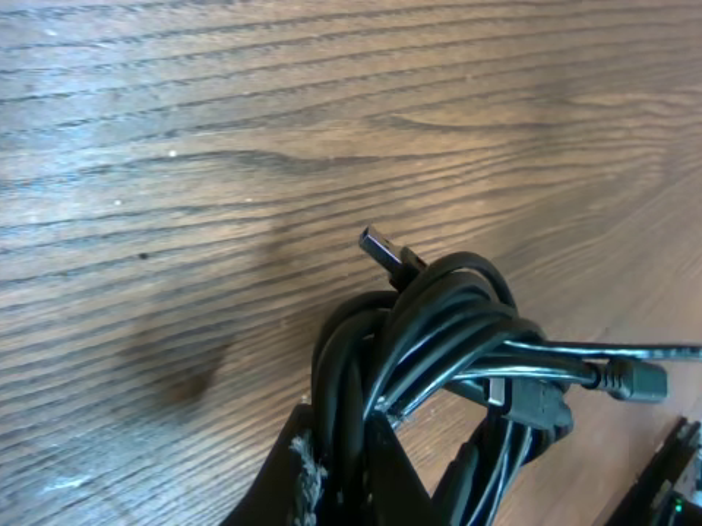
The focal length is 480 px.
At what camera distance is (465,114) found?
207mm

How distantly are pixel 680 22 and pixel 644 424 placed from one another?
1.165 feet

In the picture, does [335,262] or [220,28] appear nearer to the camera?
[220,28]

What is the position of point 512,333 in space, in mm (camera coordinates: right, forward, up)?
(40, 118, -18)

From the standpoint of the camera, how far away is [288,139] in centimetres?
15.1

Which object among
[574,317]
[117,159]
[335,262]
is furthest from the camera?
[574,317]

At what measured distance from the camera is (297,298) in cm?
16.2

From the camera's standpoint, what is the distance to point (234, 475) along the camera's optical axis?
15.6 cm

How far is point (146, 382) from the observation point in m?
0.13

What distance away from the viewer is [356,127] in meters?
0.17

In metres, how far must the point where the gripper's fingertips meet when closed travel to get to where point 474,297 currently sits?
0.05

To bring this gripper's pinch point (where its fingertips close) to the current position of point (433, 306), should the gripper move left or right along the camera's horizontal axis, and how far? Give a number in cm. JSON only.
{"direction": "right", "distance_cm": 2.0}

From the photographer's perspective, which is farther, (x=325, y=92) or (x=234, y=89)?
(x=325, y=92)

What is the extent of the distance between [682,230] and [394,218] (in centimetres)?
39.3

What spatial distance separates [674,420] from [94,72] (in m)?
0.64

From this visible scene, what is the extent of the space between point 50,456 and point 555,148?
0.26m

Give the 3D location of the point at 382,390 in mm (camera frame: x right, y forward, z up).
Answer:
(6, 95, -26)

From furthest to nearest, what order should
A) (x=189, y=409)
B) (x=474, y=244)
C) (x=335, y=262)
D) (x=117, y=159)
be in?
1. (x=474, y=244)
2. (x=335, y=262)
3. (x=189, y=409)
4. (x=117, y=159)

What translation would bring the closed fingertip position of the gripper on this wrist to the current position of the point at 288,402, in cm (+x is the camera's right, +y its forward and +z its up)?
(-2.1, 7.1, -1.5)

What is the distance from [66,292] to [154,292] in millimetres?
21

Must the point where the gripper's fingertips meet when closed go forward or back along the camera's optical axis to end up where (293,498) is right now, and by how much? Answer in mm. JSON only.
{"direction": "back", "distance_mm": 34}

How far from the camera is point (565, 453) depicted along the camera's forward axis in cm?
33.9

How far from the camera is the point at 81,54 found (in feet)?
0.36

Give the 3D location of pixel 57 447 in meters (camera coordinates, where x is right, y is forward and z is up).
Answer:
(-0.075, 0.119, -0.047)

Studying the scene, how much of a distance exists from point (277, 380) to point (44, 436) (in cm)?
6.8

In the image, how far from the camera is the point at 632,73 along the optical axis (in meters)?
0.32

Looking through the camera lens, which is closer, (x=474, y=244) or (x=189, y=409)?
(x=189, y=409)
